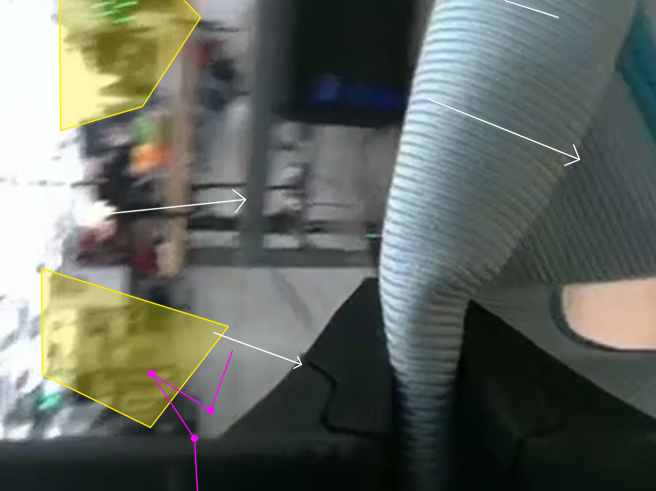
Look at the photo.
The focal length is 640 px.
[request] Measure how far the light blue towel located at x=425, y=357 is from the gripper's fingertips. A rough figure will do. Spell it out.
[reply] three centimetres
